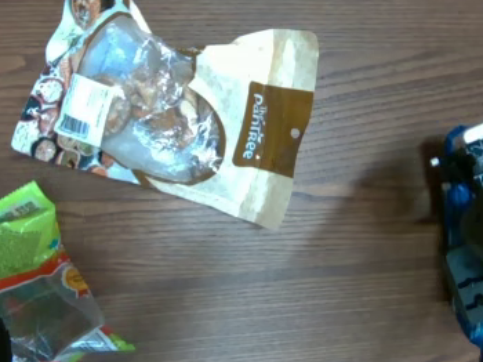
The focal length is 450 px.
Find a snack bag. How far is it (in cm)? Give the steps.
Location: (177, 120)
Edges: (46, 55), (301, 136)
Size in the image = √((301 - 46)² + (136 - 55)²) = 268 px
Real size ≈ 21.5 cm
Distance from the camera = focal length · real size / size in the image = 450 · 21.5 / 268 = 36.1 cm
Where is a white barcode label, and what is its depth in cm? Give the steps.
Location: (91, 94)
Edges: (77, 138), (95, 82)
Size in the image = √((95 - 77)² + (138 - 82)²) = 59 px
Real size ≈ 4.6 cm
Distance from the camera = focal length · real size / size in the image = 450 · 4.6 / 59 = 35.1 cm
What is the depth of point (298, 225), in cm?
39.6
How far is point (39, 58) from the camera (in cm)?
36.9
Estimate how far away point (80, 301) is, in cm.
33.0
